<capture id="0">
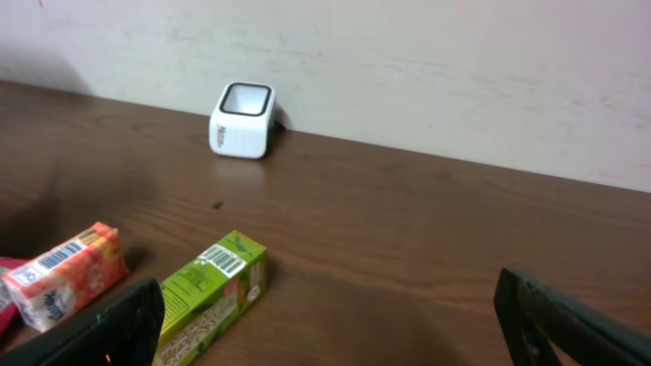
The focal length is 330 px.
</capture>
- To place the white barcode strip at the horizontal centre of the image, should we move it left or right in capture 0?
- Right.
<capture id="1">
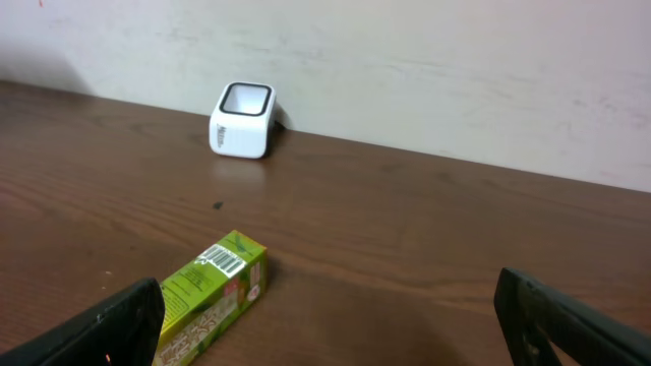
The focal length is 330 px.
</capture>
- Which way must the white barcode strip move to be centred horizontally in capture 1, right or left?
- Right.
